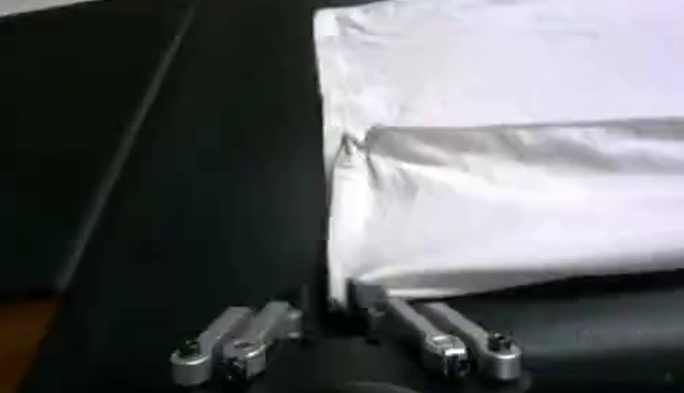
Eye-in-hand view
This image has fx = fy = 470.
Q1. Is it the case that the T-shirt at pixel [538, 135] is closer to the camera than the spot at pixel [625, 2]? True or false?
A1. true

